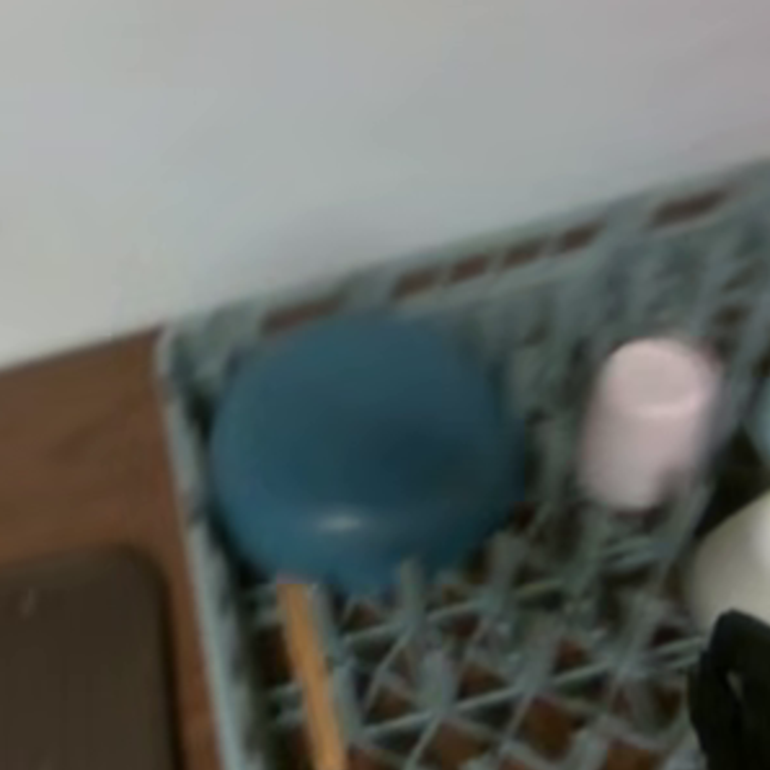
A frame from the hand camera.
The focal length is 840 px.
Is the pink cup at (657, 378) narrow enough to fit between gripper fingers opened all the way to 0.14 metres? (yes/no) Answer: yes
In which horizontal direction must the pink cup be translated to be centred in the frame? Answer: left
